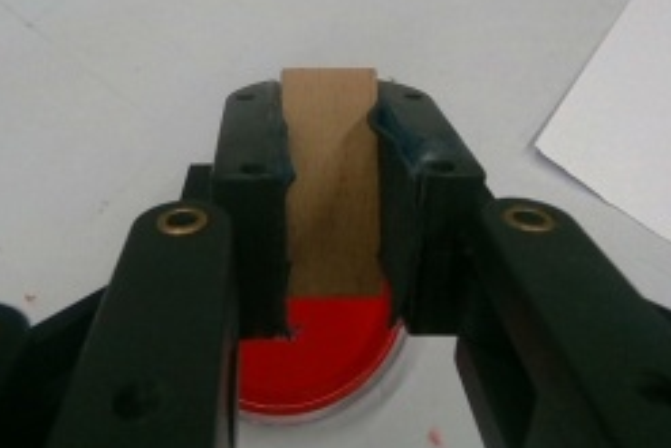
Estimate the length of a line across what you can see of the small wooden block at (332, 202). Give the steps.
True size ≈ 3.8 cm
Endpoints: (329, 68), (335, 293)
Size in the image = √((335 - 329)² + (293 - 68)²) = 225 px
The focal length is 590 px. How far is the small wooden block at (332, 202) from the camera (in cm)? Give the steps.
Distance = focal length · true size / size in the image = 590 · 3.8 / 225 = 10.0 cm
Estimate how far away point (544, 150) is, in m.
0.20
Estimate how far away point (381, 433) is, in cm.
17.5
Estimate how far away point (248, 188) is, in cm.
7.9
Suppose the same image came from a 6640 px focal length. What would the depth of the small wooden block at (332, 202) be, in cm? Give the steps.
Distance = focal length · true size / size in the image = 6640 · 3.8 / 225 = 112.1 cm
